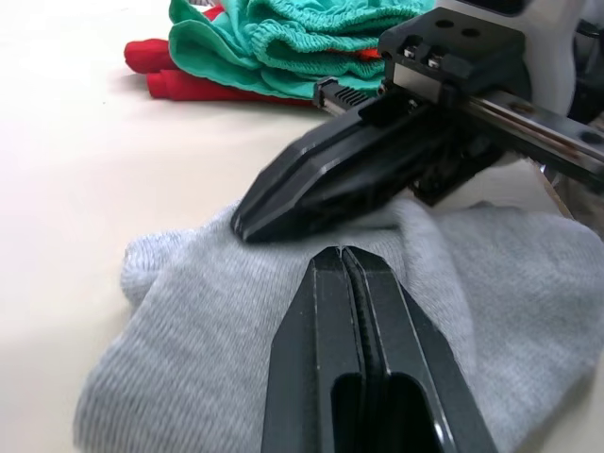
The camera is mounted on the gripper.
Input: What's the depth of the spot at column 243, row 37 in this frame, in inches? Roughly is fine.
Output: 10 inches or so.
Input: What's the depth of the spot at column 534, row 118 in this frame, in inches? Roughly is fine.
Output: 4 inches or so.
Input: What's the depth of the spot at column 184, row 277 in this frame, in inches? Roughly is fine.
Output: 4 inches or so.
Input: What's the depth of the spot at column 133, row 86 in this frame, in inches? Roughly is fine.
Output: 11 inches or so.
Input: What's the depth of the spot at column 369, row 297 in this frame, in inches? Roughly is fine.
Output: 3 inches or so.
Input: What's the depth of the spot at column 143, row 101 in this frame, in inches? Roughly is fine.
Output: 10 inches or so.
